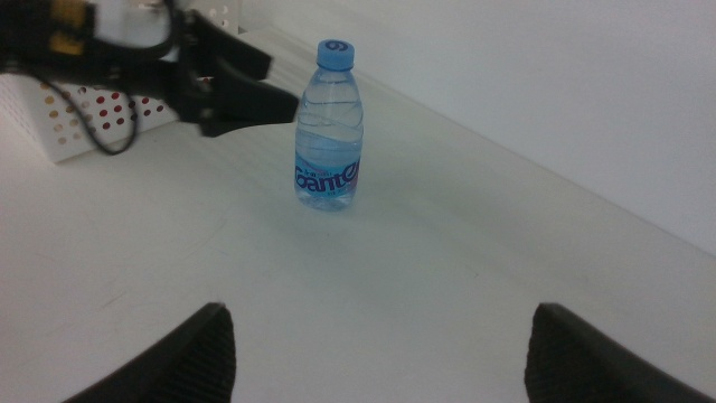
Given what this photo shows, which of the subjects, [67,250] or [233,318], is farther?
[67,250]

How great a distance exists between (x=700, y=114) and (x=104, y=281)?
22.45 inches

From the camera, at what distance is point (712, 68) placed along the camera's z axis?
46.7 cm

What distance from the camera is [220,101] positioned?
33.8cm

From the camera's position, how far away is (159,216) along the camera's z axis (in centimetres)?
50.0

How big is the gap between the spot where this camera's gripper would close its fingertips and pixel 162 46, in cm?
28.5

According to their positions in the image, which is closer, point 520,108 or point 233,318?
point 233,318

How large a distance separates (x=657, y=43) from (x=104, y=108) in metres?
0.56

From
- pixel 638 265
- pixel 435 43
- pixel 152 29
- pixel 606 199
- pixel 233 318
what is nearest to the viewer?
pixel 152 29

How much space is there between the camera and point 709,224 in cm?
52.8

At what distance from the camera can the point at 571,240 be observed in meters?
0.53

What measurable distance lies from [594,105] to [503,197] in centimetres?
13.7

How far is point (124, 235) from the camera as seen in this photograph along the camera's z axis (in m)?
0.48

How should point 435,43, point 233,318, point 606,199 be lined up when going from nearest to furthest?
point 233,318 → point 606,199 → point 435,43

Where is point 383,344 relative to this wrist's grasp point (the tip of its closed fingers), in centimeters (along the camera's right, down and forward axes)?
(1.4, 8.7, 29.8)

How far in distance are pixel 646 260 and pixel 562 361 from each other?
49.0 centimetres

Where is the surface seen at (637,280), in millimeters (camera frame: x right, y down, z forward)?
(272, 78, 496)

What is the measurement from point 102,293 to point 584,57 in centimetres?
52.1

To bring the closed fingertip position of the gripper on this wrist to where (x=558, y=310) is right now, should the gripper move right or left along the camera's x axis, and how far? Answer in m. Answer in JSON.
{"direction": "right", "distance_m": 0.037}

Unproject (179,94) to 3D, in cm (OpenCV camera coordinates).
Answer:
(-11.5, -6.8, 32.7)

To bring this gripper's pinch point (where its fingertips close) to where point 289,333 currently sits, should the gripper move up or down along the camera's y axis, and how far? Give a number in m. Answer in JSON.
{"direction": "down", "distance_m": 0.077}

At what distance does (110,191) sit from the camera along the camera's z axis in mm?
519

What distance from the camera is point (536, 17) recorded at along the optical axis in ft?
1.82

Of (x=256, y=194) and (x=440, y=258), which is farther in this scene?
(x=256, y=194)

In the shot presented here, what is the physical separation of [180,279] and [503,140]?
0.42m

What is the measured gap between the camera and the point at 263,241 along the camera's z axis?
0.49 meters

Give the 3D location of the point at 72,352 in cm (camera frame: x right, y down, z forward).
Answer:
(-21.5, 11.4, 38.3)
